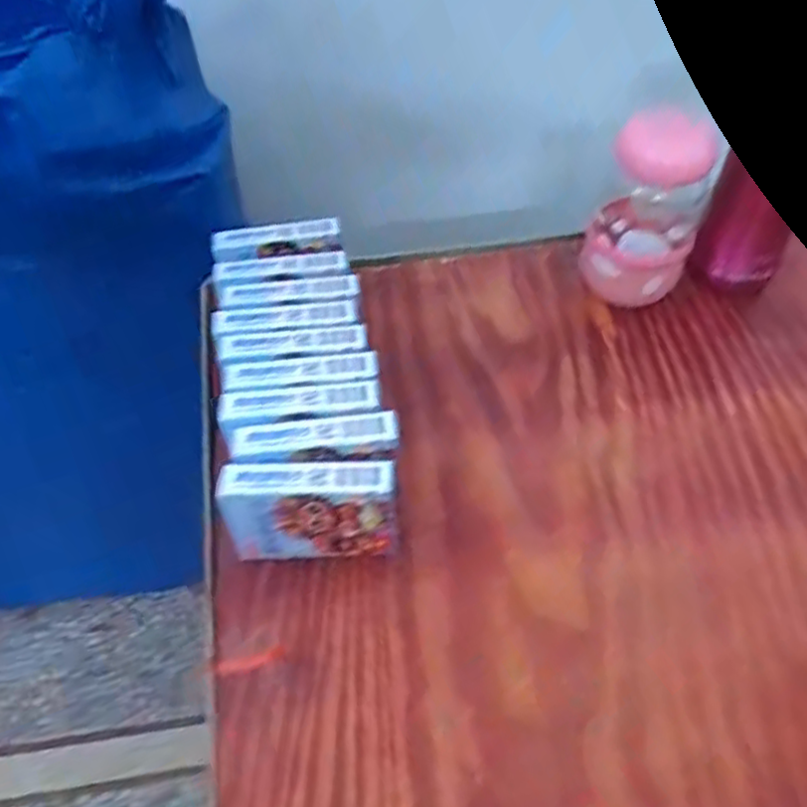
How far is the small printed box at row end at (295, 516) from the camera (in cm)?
40.0
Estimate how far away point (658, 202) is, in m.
0.480
